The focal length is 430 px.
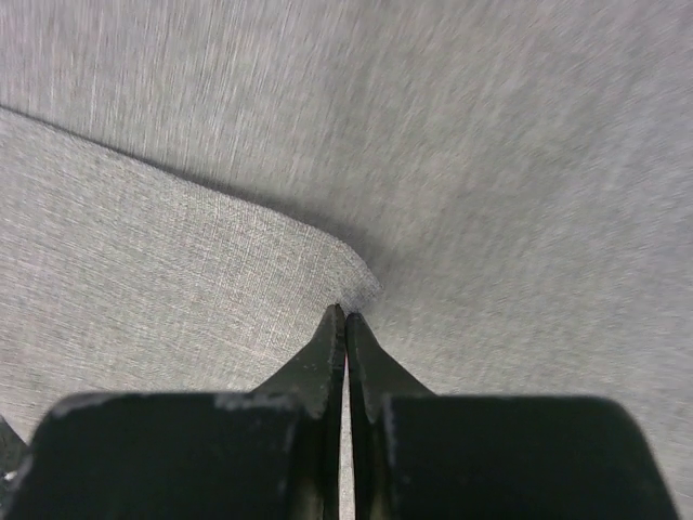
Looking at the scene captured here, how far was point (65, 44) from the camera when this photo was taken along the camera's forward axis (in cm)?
14.1

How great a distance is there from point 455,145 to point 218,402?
126mm

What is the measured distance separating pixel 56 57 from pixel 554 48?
163 millimetres

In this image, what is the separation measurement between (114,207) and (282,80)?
78mm

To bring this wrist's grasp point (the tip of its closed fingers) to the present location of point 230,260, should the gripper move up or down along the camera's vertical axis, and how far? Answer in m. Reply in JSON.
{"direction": "up", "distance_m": 0.021}

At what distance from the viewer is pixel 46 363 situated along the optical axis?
17.9 cm

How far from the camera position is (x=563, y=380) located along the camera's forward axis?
167mm

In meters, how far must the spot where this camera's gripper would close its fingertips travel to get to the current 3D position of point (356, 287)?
0.01

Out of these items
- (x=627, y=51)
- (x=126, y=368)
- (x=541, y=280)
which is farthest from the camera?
(x=126, y=368)

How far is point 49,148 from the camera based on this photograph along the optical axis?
5.99 inches

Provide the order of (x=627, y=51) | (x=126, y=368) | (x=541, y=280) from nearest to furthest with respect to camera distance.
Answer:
(x=627, y=51), (x=541, y=280), (x=126, y=368)

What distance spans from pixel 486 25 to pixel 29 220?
0.580 ft

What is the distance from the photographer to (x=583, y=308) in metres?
0.15

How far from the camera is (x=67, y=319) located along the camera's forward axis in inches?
6.80

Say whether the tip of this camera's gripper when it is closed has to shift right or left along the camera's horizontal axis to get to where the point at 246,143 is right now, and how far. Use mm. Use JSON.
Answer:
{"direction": "left", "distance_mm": 35}

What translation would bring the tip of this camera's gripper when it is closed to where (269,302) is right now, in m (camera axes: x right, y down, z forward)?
(-0.030, -0.005, 0.014)

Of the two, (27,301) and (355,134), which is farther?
(27,301)

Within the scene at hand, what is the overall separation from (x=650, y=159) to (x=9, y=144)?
0.729 ft

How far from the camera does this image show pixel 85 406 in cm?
3.4

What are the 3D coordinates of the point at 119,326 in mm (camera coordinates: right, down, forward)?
(-94, 25, 172)

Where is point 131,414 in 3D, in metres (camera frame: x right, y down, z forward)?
(-0.017, 0.012, 0.033)

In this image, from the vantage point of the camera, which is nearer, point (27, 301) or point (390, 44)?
point (390, 44)

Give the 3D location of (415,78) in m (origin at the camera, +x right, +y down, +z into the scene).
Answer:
(0.021, -0.059, 0.135)

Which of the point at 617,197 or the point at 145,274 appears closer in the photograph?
the point at 617,197

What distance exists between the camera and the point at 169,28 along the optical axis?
0.448 feet

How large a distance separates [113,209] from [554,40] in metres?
0.16

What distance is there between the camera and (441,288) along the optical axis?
0.520 feet
